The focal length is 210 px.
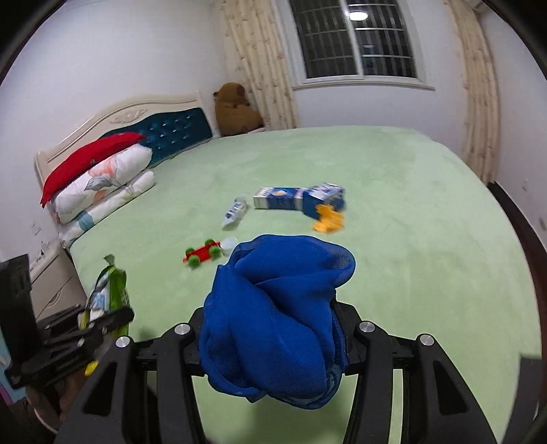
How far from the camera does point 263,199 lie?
18.08 inches

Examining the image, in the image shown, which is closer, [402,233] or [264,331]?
[264,331]

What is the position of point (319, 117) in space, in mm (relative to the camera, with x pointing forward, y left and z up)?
(2002, -483, 1307)

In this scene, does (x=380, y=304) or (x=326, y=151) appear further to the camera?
(x=326, y=151)

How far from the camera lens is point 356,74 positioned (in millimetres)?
1684

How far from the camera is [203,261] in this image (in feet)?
1.171

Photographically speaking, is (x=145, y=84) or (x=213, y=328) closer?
(x=213, y=328)

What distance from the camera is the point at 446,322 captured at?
0.541 feet

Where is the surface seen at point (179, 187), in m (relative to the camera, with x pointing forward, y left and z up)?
(0.820, 0.408, 0.212)

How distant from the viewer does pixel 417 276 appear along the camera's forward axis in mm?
231

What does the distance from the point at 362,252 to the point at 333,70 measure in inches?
99.16

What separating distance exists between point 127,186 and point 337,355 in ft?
3.922

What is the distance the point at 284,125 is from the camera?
2.152 meters

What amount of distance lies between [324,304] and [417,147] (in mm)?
1024

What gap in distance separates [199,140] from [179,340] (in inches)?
84.97

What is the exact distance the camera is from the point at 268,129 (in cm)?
228.1

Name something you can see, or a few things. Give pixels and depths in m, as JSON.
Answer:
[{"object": "bed", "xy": [393, 273], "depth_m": 0.248}]

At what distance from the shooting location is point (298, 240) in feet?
0.343
